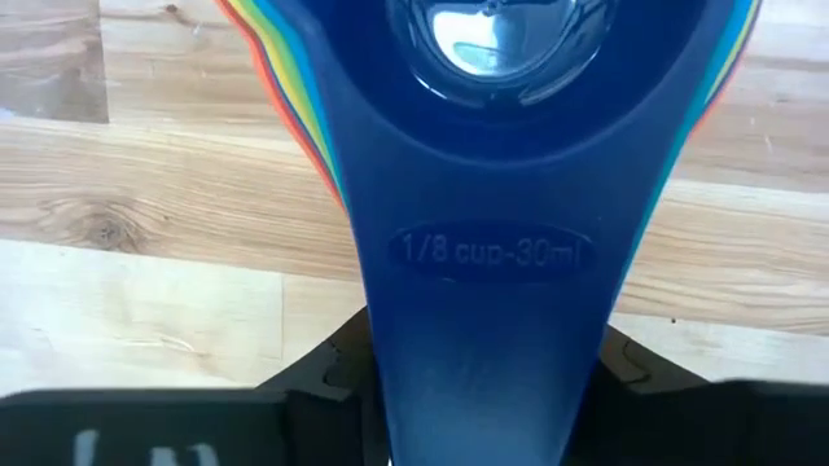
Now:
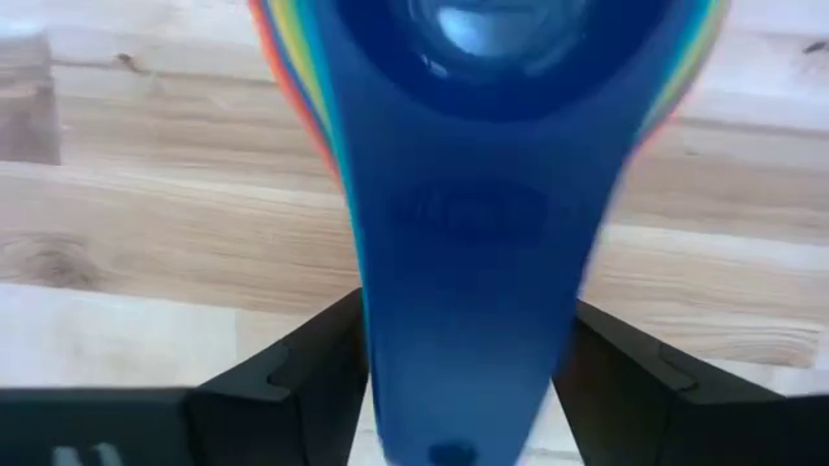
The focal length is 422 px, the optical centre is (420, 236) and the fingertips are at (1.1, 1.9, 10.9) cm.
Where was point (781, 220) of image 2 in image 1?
out of view
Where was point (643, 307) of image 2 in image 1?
[717, 274]
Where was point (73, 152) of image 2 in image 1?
[119, 109]
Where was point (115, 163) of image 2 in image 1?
[162, 121]
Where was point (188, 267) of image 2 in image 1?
[233, 229]
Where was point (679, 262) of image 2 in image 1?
[765, 224]
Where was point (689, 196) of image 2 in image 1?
[778, 149]
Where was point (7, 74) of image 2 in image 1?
[58, 29]
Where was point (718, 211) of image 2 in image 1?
[817, 167]
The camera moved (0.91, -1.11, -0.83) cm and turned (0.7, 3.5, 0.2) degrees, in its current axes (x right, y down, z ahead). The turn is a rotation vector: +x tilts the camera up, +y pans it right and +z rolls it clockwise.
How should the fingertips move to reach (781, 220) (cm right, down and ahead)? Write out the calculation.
In image 1: out of view, so can't triangulate
Depth by eye ≈ 13.4 cm
Right of the camera = (x − centre x) × depth / focal length = (781 − 420) × 13.4 / 422 = 11.5 cm
Down from the camera = (y − centre y) × depth / focal length = (220 − 236) × 13.4 / 422 = -0.5 cm
Offset = (right, down, depth) − fingertips = (11.5, -0.5, 13.4) − (1.1, 1.9, 10.9) = (10.4, -2.4, 2.5) cm
Between the fingers? no
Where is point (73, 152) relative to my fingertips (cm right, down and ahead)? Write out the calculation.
In image 1: (119, 109)
Lens distortion: small
Corrected for the turn = (119, 109) rotated by (-0.7, -3.5, -0.2) degrees = (79, 110)
Shift in y = 110 − 152 = -42 px
Pixels from centre = 110 − 236 = -126 px
Depth = (focal length × move down − pixels from centre × move ahead) / shift = (422 × (-1.11) − (-126) × (-0.83)) / (-42) = (-468.42 − 104.58) / (-42) = -573 / (-42) = 13.6 cm
Right of the camera ≈ -11.4 cm
Down from the camera ≈ -2.8 cm
Offset = (right, down, depth) − fingertips = (-11.4, -2.8, 13.6) − (1.1, 1.9, 10.9) = (-12.5, -4.7, 2.7) cm
Between the fingers? no
